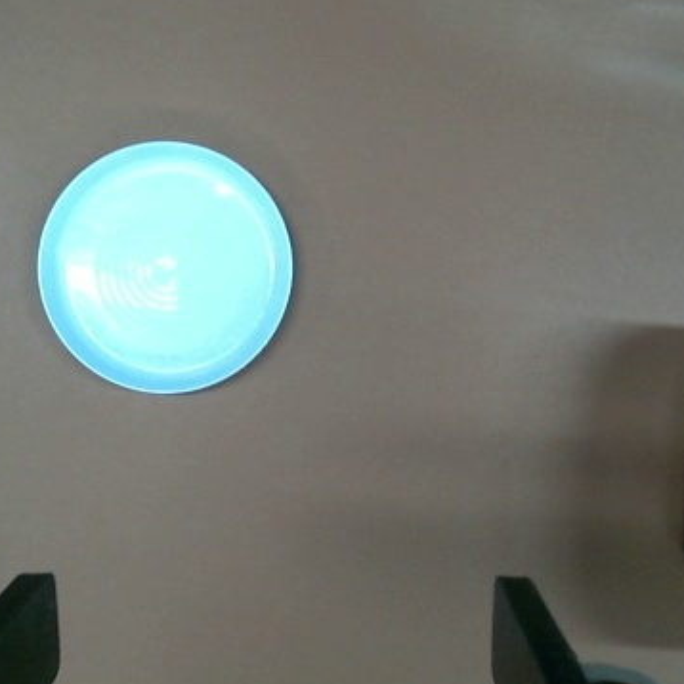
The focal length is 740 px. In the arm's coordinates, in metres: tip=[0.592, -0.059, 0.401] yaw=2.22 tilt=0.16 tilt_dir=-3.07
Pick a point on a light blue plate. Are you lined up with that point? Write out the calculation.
Light blue plate: at (165, 245)
Where the gripper would land: (263, 446)
Offset right in the image: about -0.071 m
Offset up in the image: about 0.153 m
Image right, in the arm's axes = (cos(yaw), sin(yaw)) = (cos(2.22), sin(2.22)) = (-0.605, 0.797)
Image up, in the arm's axes = (-sin(yaw), cos(yaw)) = (-0.797, -0.605)
Move = offset right * image right + offset up * image up = -0.071 * (-0.605, 0.797) + 0.153 * (-0.797, -0.605) = (-0.079, -0.149) m
Goal = tip + move = (0.592, -0.059) + (-0.079, -0.149) = (0.513, -0.208) m
Distance to move = sqrt((-0.079)^2 + (-0.149)^2) = 0.169 m
Lined up (within 0.02 m)? 0.169 >= 0.02, so no
